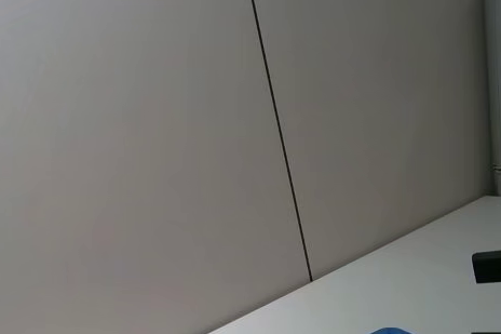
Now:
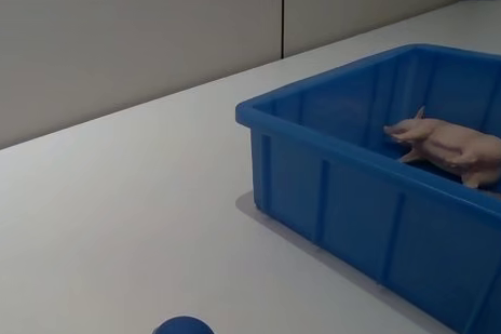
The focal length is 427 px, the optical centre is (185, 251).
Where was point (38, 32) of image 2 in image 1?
[105, 307]
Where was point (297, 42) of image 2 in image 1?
[323, 264]
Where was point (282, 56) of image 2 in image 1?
[311, 278]
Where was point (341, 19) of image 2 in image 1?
[362, 238]
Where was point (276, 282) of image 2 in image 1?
out of view
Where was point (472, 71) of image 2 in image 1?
out of view
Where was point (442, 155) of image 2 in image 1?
out of view
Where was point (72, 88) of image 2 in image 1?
out of view
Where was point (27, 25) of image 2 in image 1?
[97, 304]
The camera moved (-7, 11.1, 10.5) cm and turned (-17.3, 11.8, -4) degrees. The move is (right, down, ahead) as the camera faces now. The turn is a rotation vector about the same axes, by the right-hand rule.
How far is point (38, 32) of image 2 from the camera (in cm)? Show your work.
Same point in image 1: (105, 307)
Lens distortion: small
Without the rotation = (105, 307) rotated by (17.3, -11.8, 4) degrees = (8, 167)
Shift in y = 167 - 32 = 135 px
Pixels from centre = 167 - 251 = -84 px
Depth = (focal length * move down - pixels from centre * move ahead) / shift = (427 * 11.1 - (-84) * 10.5) / 135 = (4739.7 - (-882)) / 135 = 5621.7 / 135 = 41.6 cm
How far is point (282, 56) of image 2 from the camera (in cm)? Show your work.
Same point in image 1: (311, 278)
Lens distortion: small
Without the rotation = (311, 278) rotated by (17.3, -11.8, 4) degrees = (223, 154)
Shift in y = 154 - 56 = 98 px
Pixels from centre = 154 - 251 = -97 px
Depth = (focal length * move down - pixels from centre * move ahead) / shift = (427 * 11.1 - (-97) * 10.5) / 98 = (4739.7 - (-1018.5)) / 98 = 5758.2 / 98 = 58.8 cm
